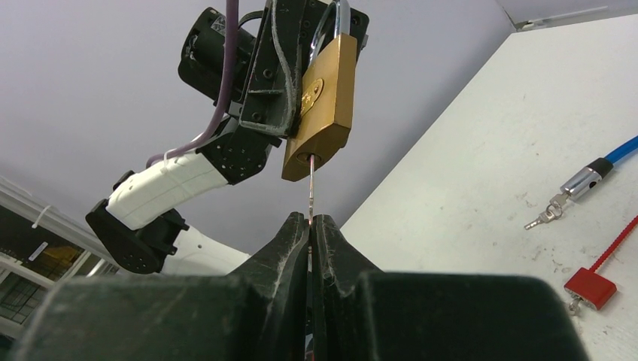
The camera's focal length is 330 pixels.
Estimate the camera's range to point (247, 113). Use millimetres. 226 mm, roughly.
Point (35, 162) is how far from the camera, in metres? Depth: 0.660 m.
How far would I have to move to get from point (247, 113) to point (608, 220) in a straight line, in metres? 0.439 m or so.
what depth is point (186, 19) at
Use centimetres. It's roughly 64.6 cm from the lens.
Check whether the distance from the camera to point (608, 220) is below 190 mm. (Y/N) N.
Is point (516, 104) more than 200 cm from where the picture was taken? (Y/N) N.
